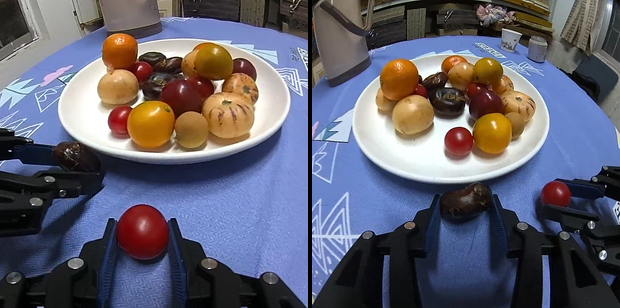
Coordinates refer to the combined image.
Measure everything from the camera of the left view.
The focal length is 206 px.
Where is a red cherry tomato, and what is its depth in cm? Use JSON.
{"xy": [142, 236], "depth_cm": 10.4}
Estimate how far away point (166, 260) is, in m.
0.122
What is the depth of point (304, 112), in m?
0.182
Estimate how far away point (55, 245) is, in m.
0.139
